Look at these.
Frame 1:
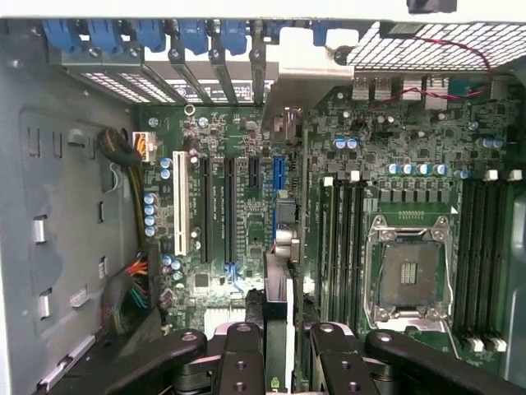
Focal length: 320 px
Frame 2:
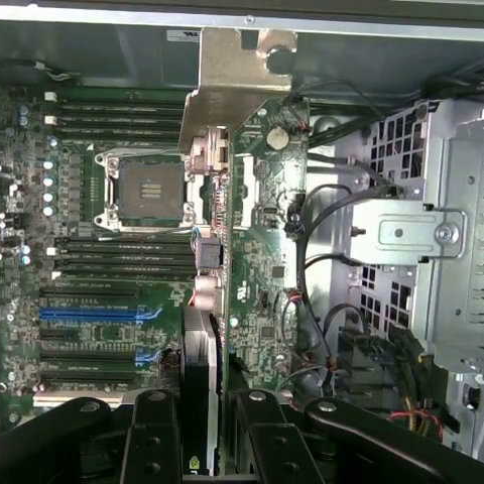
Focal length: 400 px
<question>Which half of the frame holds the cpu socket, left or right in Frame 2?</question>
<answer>Left</answer>
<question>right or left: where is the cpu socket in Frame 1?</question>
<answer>Right</answer>
